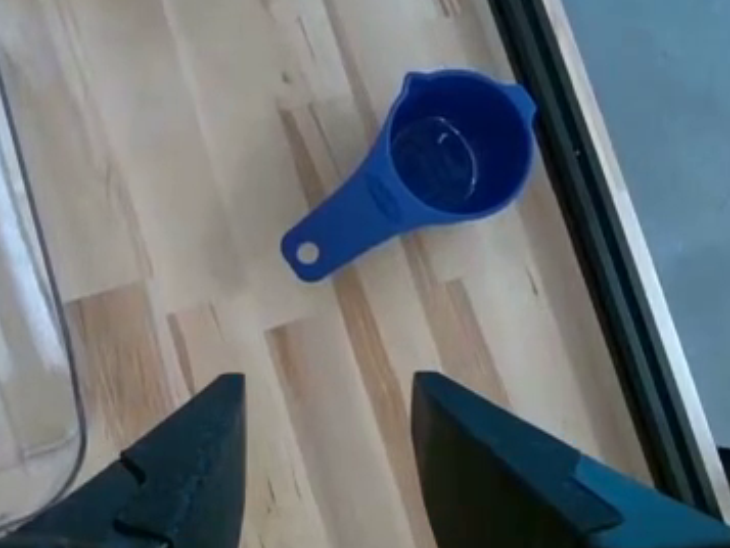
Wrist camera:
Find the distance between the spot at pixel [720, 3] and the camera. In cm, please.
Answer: about 152.6 centimetres
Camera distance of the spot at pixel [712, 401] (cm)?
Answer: about 139.9 centimetres
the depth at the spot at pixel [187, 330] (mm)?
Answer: about 340 millimetres
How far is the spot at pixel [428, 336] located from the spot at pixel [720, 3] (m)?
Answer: about 1.487 metres
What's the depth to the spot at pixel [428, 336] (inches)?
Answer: about 14.7 inches
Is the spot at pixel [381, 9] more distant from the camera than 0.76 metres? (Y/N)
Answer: N
